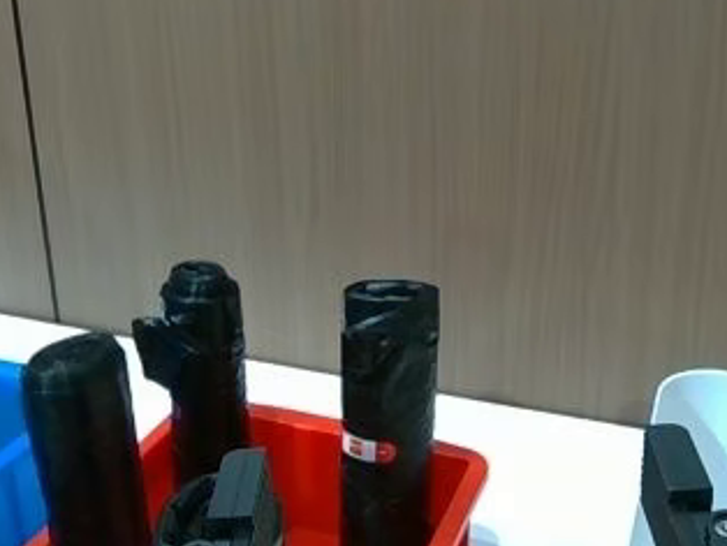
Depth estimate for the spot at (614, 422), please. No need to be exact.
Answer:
Its depth is about 63 centimetres.
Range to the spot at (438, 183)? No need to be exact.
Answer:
Depth: 60 centimetres.
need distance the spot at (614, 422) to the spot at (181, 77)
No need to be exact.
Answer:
The distance is about 38 centimetres.
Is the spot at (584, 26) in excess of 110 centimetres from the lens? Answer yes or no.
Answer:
no
